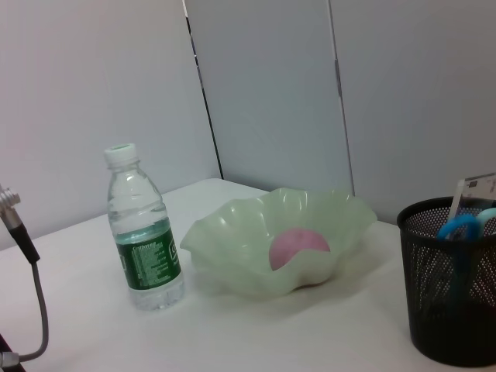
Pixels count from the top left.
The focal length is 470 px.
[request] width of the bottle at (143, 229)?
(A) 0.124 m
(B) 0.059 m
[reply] (B)
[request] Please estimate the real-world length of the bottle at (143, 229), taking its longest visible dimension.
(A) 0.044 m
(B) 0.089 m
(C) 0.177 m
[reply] (C)
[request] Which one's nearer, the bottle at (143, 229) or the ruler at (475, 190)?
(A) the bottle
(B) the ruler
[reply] (B)
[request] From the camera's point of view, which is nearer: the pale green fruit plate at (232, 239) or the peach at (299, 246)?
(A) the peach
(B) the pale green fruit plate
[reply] (A)
